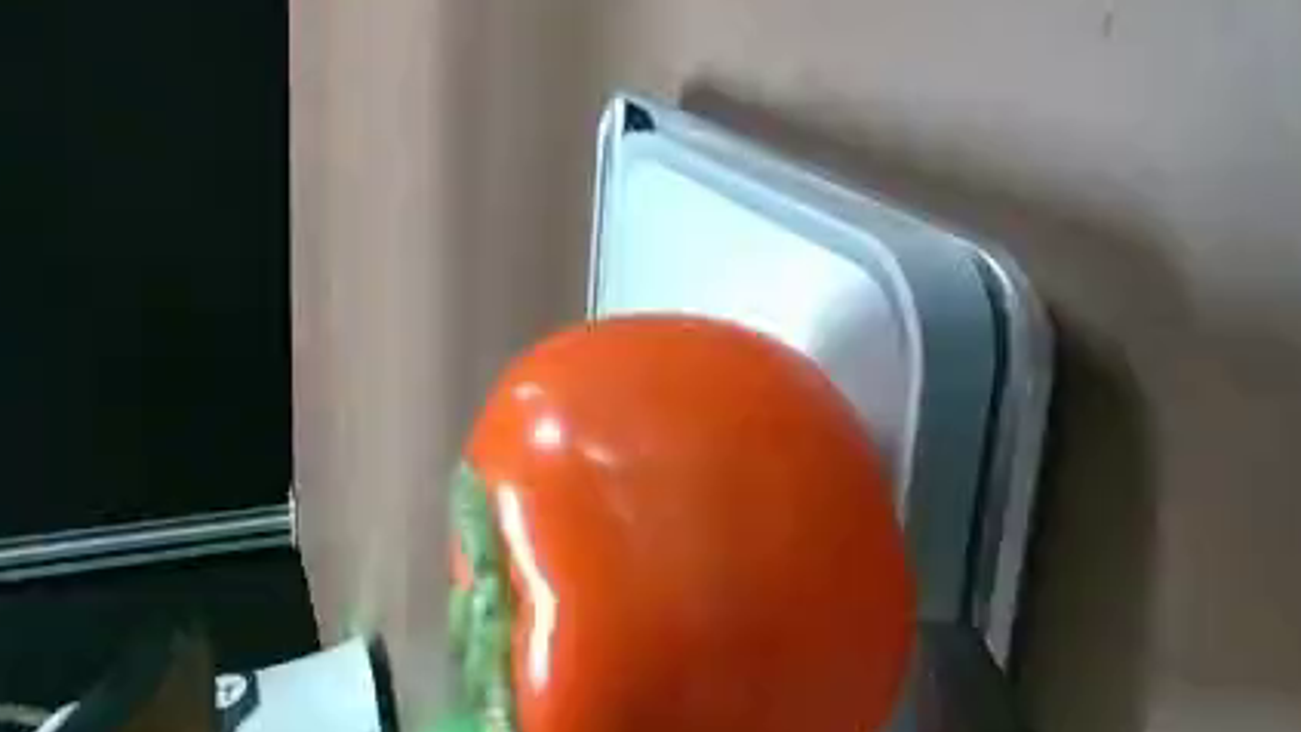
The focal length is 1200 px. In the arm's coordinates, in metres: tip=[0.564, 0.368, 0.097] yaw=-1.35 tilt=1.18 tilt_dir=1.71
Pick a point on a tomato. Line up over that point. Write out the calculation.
Tomato: pixel (684, 570)
Where the gripper would land: (686, 612)
Gap right in the image ≈ -0.001 m
Gap up in the image ≈ 0.006 m
Image right, in the arm's axes = (cos(yaw), sin(yaw)) = (cos(-1.35), sin(-1.35)) = (0.219, -0.976)
Image up, in the arm's axes = (-sin(yaw), cos(yaw)) = (0.976, 0.219)
Move = gap right * image right + gap up * image up = -0.001 * (0.219, -0.976) + 0.006 * (0.976, 0.219) = (0.006, 0.002) m
New position = tip + move = (0.564, 0.368) + (0.006, 0.002) = (0.570, 0.370) m
Length of the move = sqrt(0.006^2 + 0.002^2) = 0.006 m
Lined up before the move (within 0.02 m)? 0.006 < 0.02, so yes
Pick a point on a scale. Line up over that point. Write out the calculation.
Scale: pixel (831, 287)
Where the gripper would land: (686, 612)
Gap right in the image ≈ -0.042 m (measured parallel to the ground, though from here the point appears right of the landing spot)
Gap up in the image ≈ 0.038 m
Image right, in the arm's axes = (cos(yaw), sin(yaw)) = (cos(-1.35), sin(-1.35)) = (0.219, -0.976)
Image up, in the arm's axes = (-sin(yaw), cos(yaw)) = (0.976, 0.219)
Move = gap right * image right + gap up * image up = -0.042 * (0.219, -0.976) + 0.038 * (0.976, 0.219) = (0.028, 0.049) m
New position = tip + move = (0.564, 0.368) + (0.028, 0.049) = (0.592, 0.417) m
Length of the move = sqrt(0.028^2 + 0.049^2) = 0.056 m
Lined up before the move (within 0.02 m)? 0.056 >= 0.02, so no
